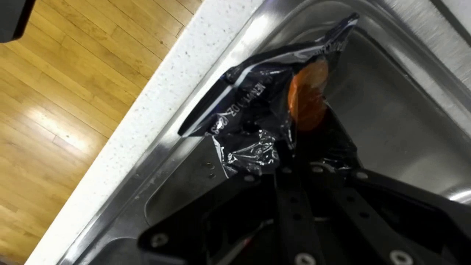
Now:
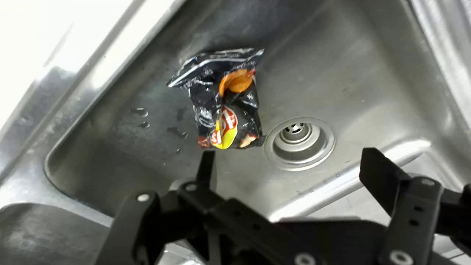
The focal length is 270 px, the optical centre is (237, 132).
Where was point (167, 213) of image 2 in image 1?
on the gripper
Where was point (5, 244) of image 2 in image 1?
out of view
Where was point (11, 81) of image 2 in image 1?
[134, 150]
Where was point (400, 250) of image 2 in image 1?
on the gripper
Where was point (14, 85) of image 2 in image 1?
[135, 152]
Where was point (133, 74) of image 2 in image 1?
hidden
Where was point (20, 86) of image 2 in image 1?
[138, 153]
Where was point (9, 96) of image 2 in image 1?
[131, 160]
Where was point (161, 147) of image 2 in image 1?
hidden
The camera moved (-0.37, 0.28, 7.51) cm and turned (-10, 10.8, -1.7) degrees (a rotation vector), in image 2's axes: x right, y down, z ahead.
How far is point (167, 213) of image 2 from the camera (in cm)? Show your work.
In image 1: it moves with the camera, so can't triangulate
Depth by eye ≈ 11.1 cm
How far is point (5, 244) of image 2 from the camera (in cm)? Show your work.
In image 1: out of view, so can't triangulate
Depth by eye ≈ 36.4 cm
